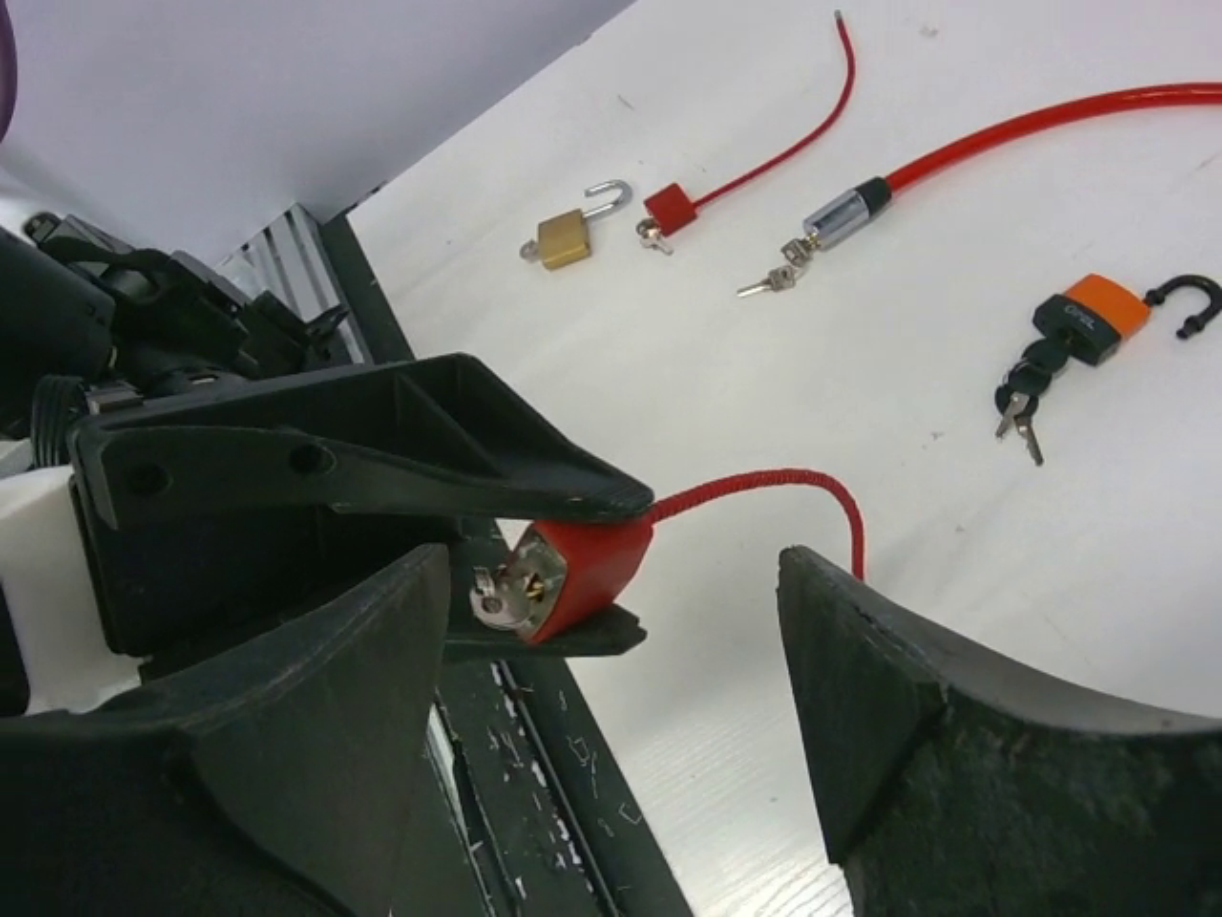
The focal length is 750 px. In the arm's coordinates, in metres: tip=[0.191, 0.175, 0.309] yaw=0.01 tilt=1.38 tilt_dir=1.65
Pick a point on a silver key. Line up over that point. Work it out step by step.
Silver key: pixel (1024, 428)
Spot straight below the gripper: (819, 752)
Gap right in the picture ≈ 0.138 m
Gap up in the picture ≈ 0.168 m
Picture right, in the arm's axes = (cos(yaw), sin(yaw)) = (cos(0.01), sin(0.01)) = (1.000, 0.010)
Picture up, in the arm's axes = (-sin(yaw), cos(yaw)) = (-0.010, 1.000)
Move = gap right × picture right + gap up × picture up = 0.138 × (1.000, 0.010) + 0.168 × (-0.010, 1.000) = (0.136, 0.169) m
New position = tip + move = (0.191, 0.175) + (0.136, 0.169) = (0.327, 0.344) m
Length of the move = √(0.136² + 0.169²) = 0.217 m
Lined up before moving (within 0.02 m)? 0.217 ≥ 0.02, so no
